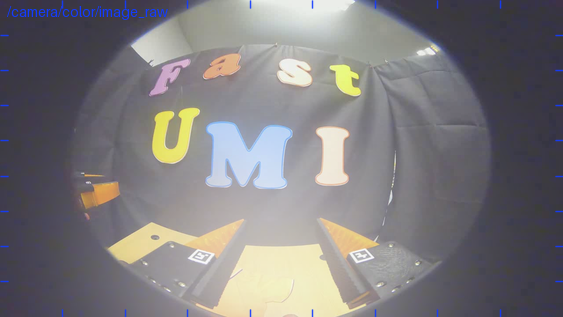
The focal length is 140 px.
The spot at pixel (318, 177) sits 601 mm from the camera.
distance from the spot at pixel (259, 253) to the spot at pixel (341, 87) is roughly 992 mm
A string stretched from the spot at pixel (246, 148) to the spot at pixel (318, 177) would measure 336 mm.
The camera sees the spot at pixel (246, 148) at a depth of 547 mm.
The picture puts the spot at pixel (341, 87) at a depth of 574 mm.
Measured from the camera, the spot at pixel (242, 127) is 538 mm away.
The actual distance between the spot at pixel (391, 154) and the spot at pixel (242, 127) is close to 735 mm.
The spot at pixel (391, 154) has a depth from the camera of 571 mm.
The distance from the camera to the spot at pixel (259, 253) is 518 mm.
